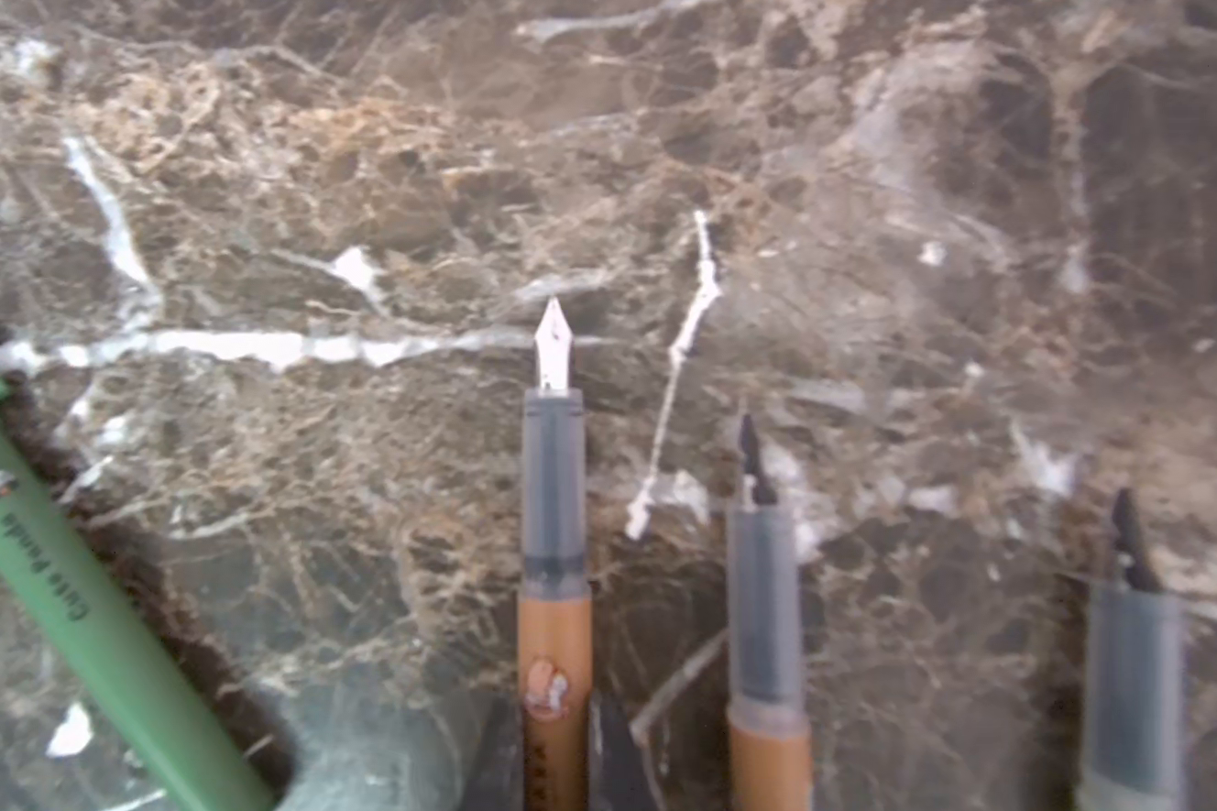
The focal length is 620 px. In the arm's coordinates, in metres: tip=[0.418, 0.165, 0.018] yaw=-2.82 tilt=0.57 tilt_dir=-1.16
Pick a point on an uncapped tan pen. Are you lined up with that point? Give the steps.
Uncapped tan pen: at (553, 542)
Spot straight below the gripper: (578, 689)
Offset right in the image ≈ -0.003 m
Offset up in the image ≈ 0.021 m
Image right, in the arm's axes = (cos(yaw), sin(yaw)) = (cos(-2.82), sin(-2.82)) = (-0.949, -0.316)
Image up, in the arm's axes = (-sin(yaw), cos(yaw)) = (0.316, -0.949)
Move = offset right * image right + offset up * image up = -0.003 * (-0.949, -0.316) + 0.021 * (0.316, -0.949) = (0.009, -0.019) m
Target = tip + move = (0.418, 0.165) + (0.009, -0.019) = (0.427, 0.146) m
Distance to move = sqrt(0.009^2 + (-0.019)^2) = 0.021 m
Lined up (within 0.02 m)? 0.021 >= 0.02, so no
